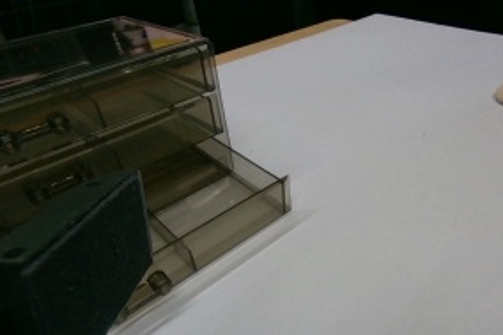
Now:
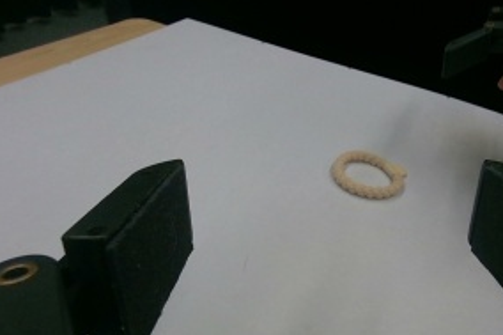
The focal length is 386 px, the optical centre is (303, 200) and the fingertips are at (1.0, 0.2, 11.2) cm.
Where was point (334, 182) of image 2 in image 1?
[496, 100]
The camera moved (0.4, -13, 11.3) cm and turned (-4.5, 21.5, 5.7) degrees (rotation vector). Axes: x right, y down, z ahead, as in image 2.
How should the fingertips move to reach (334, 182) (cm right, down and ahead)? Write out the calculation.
Same point in image 1: (496, 100)
Lens distortion: small
Without the rotation = (496, 100) rotated by (4.5, -21.5, -5.7) degrees = (329, 68)
Shift in y = 68 - 182 = -114 px
Pixels from centre = 68 - 200 = -132 px
Depth = (focal length * move down - pixels from centre * move ahead) / shift = (386 * (-13) - (-132) * 11.3) / (-114) = (-5018 - (-1491.6)) / (-114) = -3526.4 / (-114) = 30.9 cm
Right of the camera = (x - centre x) * depth / focal length = (334 - 303) * 30.9 / 386 = 2.5 cm
Down from the camera = (y - centre y) * depth / focal length = (182 - 200) * 30.9 / 386 = -1.4 cm
From the fingertips = (right, down, depth) - fingertips = (2.5, -1.4, 30.9) - (1.0, 0.2, 11.2) = (1.5, -1.6, 19.7) cm
Between the fingers? no
